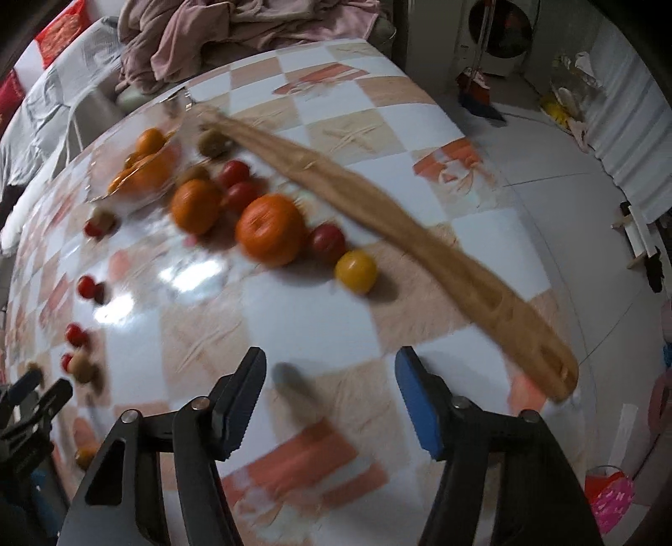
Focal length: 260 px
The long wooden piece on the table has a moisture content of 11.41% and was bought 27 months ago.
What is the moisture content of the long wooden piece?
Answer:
11.41%
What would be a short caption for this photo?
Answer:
Fruit scattered on a checkered table
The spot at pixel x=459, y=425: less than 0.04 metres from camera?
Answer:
No
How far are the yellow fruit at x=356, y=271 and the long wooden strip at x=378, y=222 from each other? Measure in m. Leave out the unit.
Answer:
0.034
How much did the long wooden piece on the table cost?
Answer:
I can't tell its price from the photo.
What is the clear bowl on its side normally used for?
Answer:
Holding or serving food
